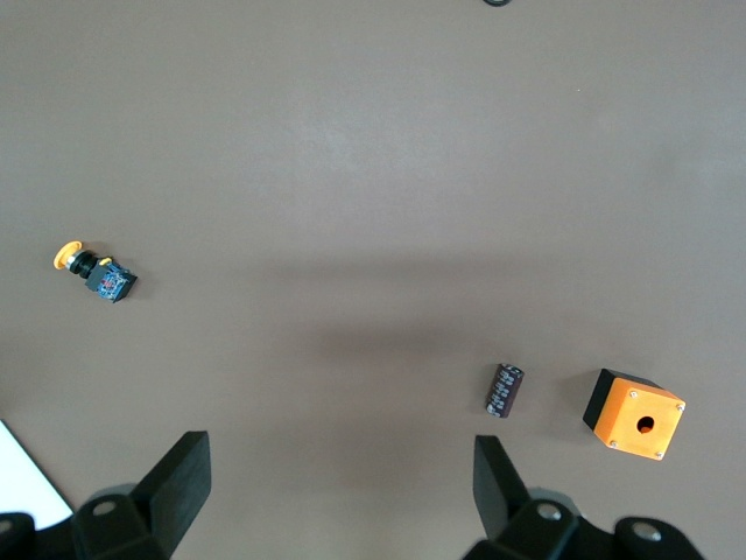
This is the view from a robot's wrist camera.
In a mirror-image copy of this photo, is the dark ribbed cylinder near x=505, y=391 to the left or right of the orange-capped push button near x=93, y=272?
A. right
B. left
=> B
In which direction, leftward or rightward from the camera, would a sideways sweep of the dark ribbed cylinder near x=505, y=391 bring it into contact with the orange-capped push button near x=93, y=272?
A. rightward
B. leftward
=> B
